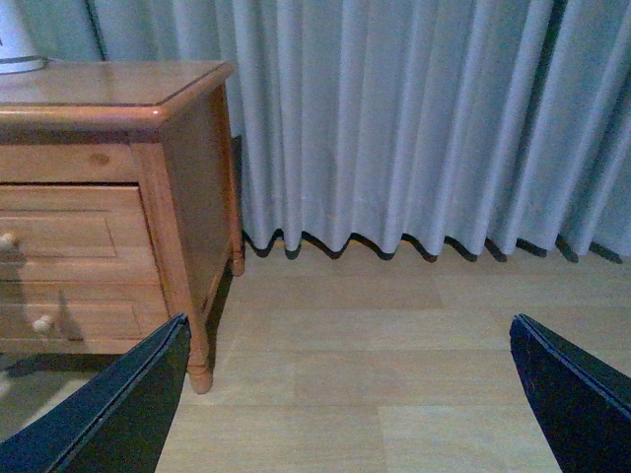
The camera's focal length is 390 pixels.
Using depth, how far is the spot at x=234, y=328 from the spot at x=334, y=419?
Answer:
Around 0.306 meters
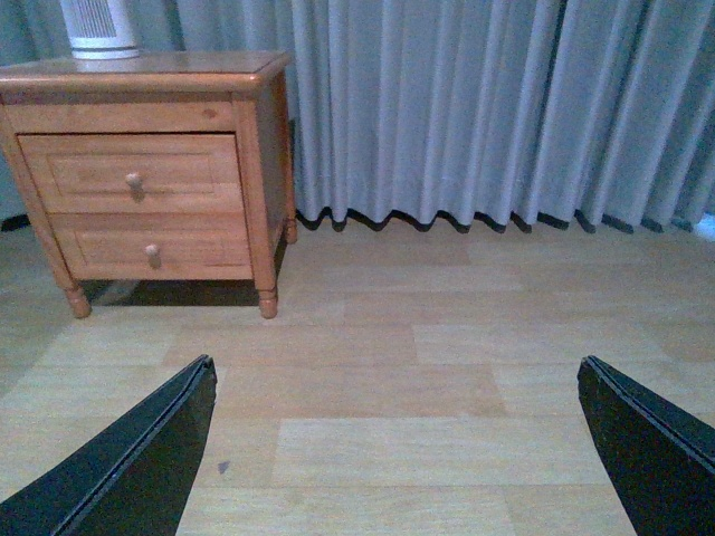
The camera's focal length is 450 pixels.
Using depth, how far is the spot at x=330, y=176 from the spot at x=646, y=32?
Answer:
Around 0.853 meters
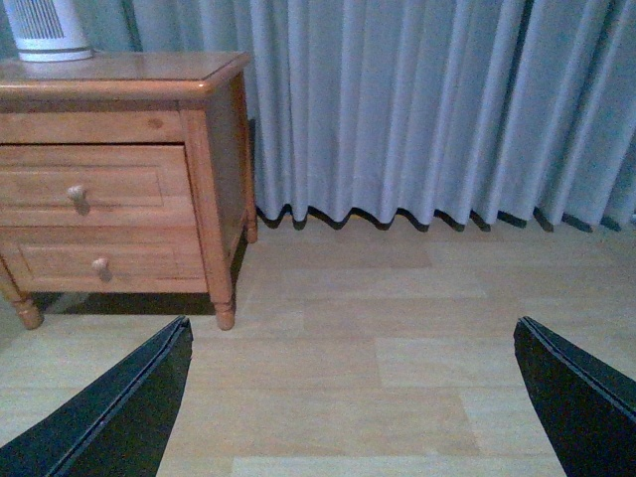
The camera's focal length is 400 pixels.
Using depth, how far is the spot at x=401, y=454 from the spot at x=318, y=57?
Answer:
Around 0.834 meters
